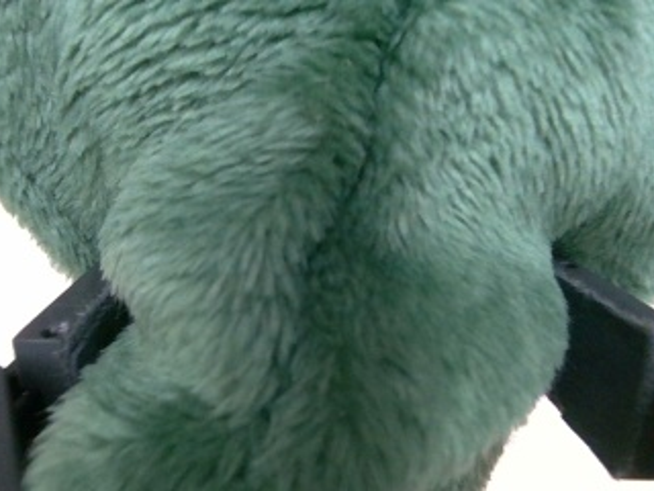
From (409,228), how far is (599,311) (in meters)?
0.04

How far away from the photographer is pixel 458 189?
0.07 metres

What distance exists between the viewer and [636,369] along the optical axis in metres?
0.07

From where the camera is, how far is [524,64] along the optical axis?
0.07 metres

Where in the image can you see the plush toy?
[340, 254]

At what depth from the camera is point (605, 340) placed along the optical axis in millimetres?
77

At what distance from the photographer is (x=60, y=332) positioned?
0.210 feet

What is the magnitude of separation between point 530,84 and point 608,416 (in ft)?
0.18

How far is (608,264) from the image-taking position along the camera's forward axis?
9.4cm

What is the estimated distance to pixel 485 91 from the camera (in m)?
0.07

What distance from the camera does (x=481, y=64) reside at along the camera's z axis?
2.76 inches

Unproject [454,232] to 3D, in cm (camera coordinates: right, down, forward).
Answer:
(2.0, -0.2, 7.2)

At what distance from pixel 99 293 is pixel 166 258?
0.059ft

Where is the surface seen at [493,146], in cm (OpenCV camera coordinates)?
(2.6, -1.6, 7.3)

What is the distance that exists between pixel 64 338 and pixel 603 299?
3.42 inches
